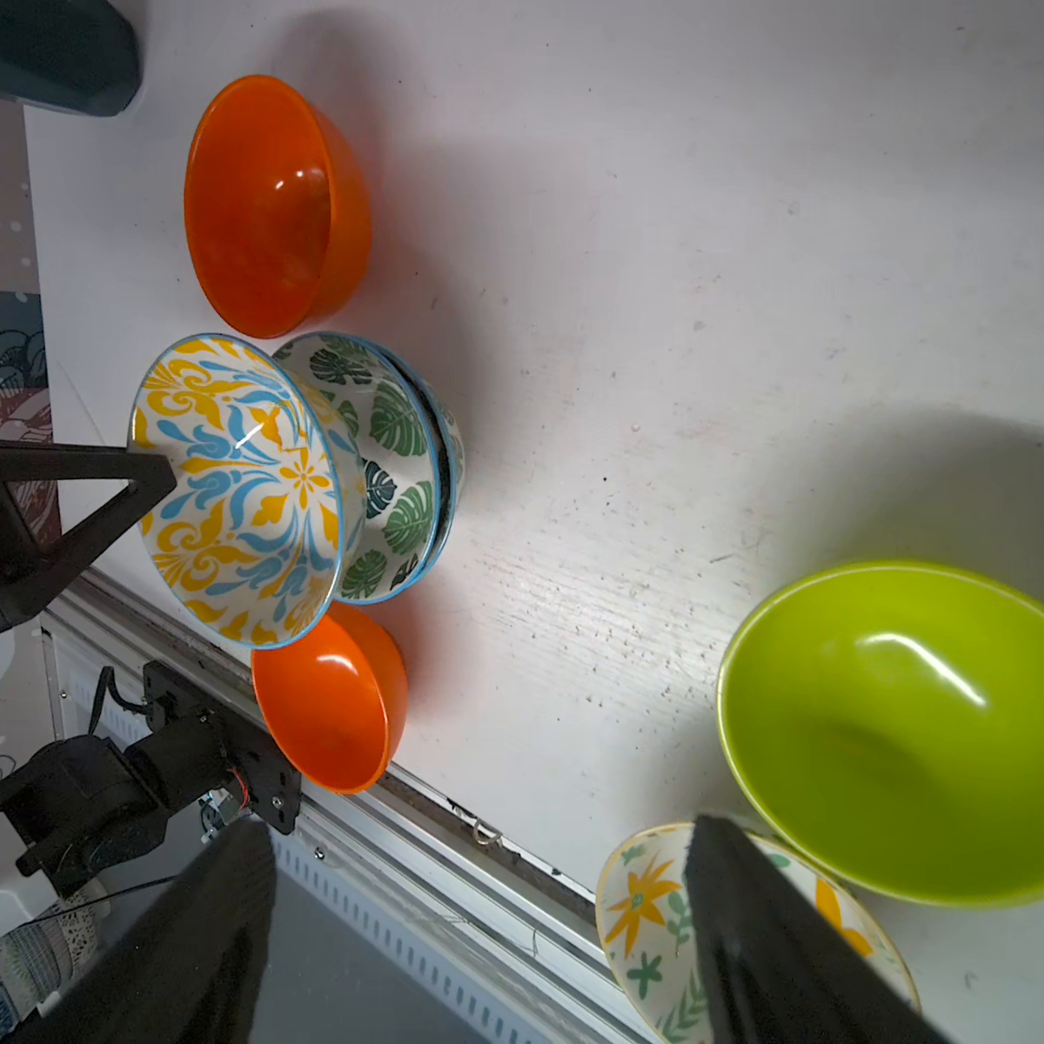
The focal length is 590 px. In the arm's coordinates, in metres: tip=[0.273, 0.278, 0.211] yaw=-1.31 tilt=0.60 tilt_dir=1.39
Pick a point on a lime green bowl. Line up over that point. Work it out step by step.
Lime green bowl: pixel (932, 737)
Going straight down, the gripper lands at: (714, 552)
Gap right in the image ~ 0.083 m
Gap up in the image ~ -0.052 m
Image right, in the arm's axes = (cos(yaw), sin(yaw)) = (cos(-1.31), sin(-1.31)) = (0.258, -0.966)
Image up, in the arm's axes = (-sin(yaw), cos(yaw)) = (0.966, 0.258)
Move = gap right * image right + gap up * image up = 0.083 * (0.258, -0.966) + (-0.052) * (0.966, 0.258) = (-0.029, -0.094) m
New position = tip + move = (0.273, 0.278) + (-0.029, -0.094) = (0.244, 0.184) m
Length of the move = sqrt((-0.029)**2 + (-0.094)**2) = 0.098 m
Lined up before the move (within 0.02 m)? 0.098 >= 0.02, so no
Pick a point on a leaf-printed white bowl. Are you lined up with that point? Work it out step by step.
Leaf-printed white bowl: pixel (334, 364)
Going straight down, the gripper lands at: (714, 552)
Gap right in the image ~ -0.149 m
Gap up in the image ~ 0.075 m
Image right, in the arm's axes = (cos(yaw), sin(yaw)) = (cos(-1.31), sin(-1.31)) = (0.258, -0.966)
Image up, in the arm's axes = (-sin(yaw), cos(yaw)) = (0.966, 0.258)
Move = gap right * image right + gap up * image up = -0.149 * (0.258, -0.966) + 0.075 * (0.966, 0.258) = (0.034, 0.163) m
New position = tip + move = (0.273, 0.278) + (0.034, 0.163) = (0.307, 0.441) m
Length of the move = sqrt(0.034**2 + 0.163**2) = 0.167 m
Lined up (within 0.02 m)? 0.167 >= 0.02, so no
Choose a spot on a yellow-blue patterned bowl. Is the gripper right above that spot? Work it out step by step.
Yellow-blue patterned bowl: pixel (253, 534)
Going straight down, the gripper lands at: (714, 552)
Gap right in the image ~ -0.188 m
Gap up in the image ~ 0.002 m
Image right, in the arm's axes = (cos(yaw), sin(yaw)) = (cos(-1.31), sin(-1.31)) = (0.258, -0.966)
Image up, in the arm's axes = (-sin(yaw), cos(yaw)) = (0.966, 0.258)
Move = gap right * image right + gap up * image up = -0.188 * (0.258, -0.966) + 0.002 * (0.966, 0.258) = (-0.047, 0.182) m
New position = tip + move = (0.273, 0.278) + (-0.047, 0.182) = (0.226, 0.460) m
Length of the move = sqrt((-0.047)**2 + 0.182**2) = 0.188 m
Lined up (within 0.02 m)? 0.188 >= 0.02, so no
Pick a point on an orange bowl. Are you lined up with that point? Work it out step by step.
Orange bowl: pixel (277, 193)
Going straight down, the gripper lands at: (714, 552)
Gap right in the image ~ -0.235 m
Gap up in the image ~ 0.161 m
Image right, in the arm's axes = (cos(yaw), sin(yaw)) = (cos(-1.31), sin(-1.31)) = (0.258, -0.966)
Image up, in the arm's axes = (-sin(yaw), cos(yaw)) = (0.966, 0.258)
Move = gap right * image right + gap up * image up = -0.235 * (0.258, -0.966) + 0.161 * (0.966, 0.258) = (0.095, 0.269) m
New position = tip + move = (0.273, 0.278) + (0.095, 0.269) = (0.368, 0.547) m
Length of the move = sqrt(0.095**2 + 0.269**2) = 0.285 m
Lined up (within 0.02 m)? 0.285 >= 0.02, so no
